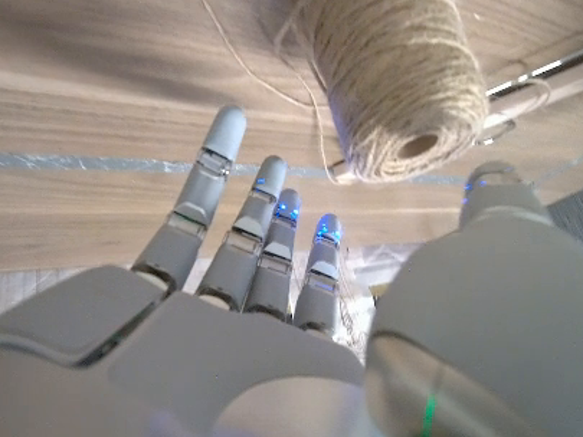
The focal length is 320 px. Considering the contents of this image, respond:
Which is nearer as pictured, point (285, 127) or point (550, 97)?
point (285, 127)

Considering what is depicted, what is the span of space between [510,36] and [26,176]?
0.394 meters

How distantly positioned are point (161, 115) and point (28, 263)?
1.039ft

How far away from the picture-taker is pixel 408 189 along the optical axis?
448mm

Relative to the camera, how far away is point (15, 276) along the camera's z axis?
0.429m

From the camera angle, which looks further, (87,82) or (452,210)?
(452,210)

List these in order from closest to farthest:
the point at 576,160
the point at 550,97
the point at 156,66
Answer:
the point at 156,66
the point at 550,97
the point at 576,160

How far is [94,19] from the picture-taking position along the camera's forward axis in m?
0.177

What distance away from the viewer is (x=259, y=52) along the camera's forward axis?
21.4 centimetres

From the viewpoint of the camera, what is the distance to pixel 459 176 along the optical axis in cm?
44.3

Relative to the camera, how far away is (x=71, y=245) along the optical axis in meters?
0.388

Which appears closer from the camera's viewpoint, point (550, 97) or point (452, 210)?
point (550, 97)

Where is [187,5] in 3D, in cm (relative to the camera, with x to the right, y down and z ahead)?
(-5.6, -10.6, 18.1)

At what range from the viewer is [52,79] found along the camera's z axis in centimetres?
20.2

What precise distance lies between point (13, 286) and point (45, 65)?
36.5 cm

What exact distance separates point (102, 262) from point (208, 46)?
1.189 ft

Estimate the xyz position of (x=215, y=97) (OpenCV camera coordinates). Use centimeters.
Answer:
(-5.5, -8.1, 23.8)

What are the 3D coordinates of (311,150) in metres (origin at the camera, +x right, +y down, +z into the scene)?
(0.020, -0.062, 0.321)

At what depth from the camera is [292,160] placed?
32.7 centimetres

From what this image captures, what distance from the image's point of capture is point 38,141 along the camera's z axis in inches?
9.49

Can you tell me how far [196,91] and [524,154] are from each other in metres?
0.425

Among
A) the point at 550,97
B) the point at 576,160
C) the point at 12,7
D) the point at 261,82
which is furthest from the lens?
the point at 576,160

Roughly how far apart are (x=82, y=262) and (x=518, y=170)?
0.628m
